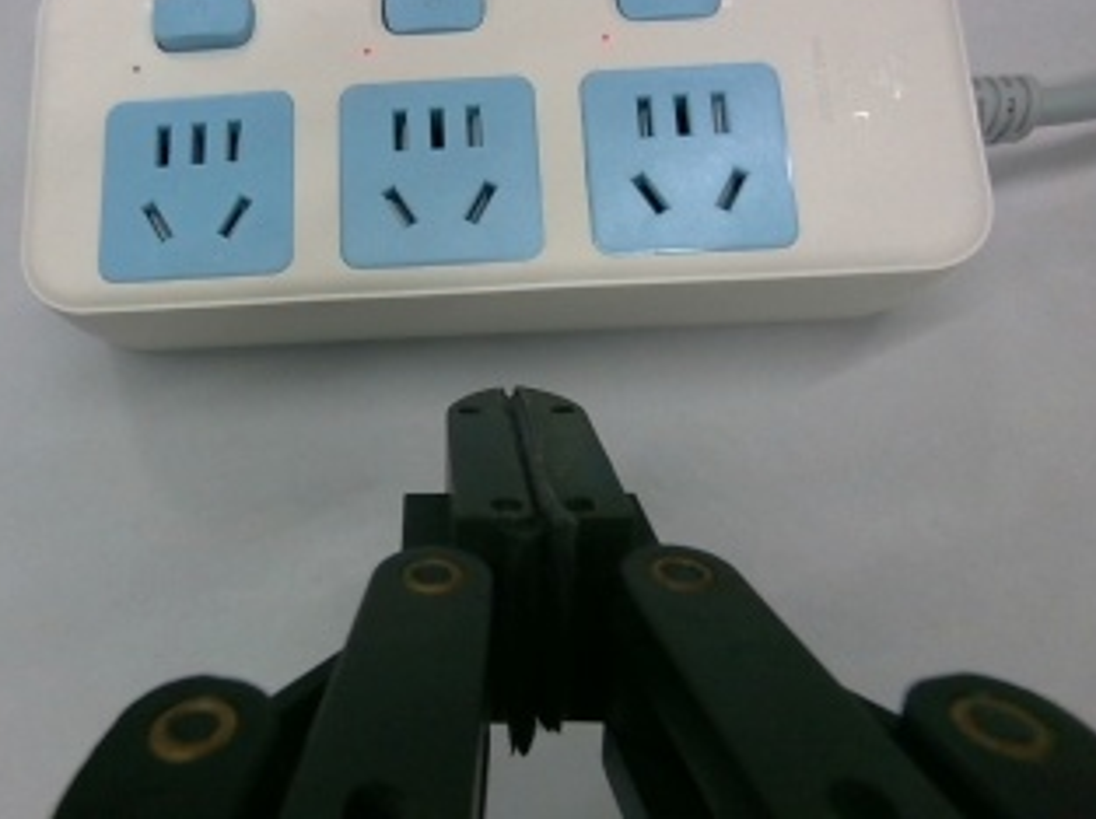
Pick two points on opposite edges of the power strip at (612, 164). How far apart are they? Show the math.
Physical span ≈ 16.5 cm
Edges: (29, 164), (982, 164)
Span in pixels = 982 − 29 = 953 px
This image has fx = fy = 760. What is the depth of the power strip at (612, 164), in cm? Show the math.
Distance from the camera = focal length × physical span ÷ span in pixels = 760 × 16.5 ÷ 953 = 13.2 cm
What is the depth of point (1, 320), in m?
0.161
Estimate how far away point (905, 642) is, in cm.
14.2
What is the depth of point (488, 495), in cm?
8.2
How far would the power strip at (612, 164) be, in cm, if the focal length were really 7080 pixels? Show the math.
Distance from the camera = focal length × physical span ÷ span in pixels = 7080 × 16.5 ÷ 953 = 122.6 cm
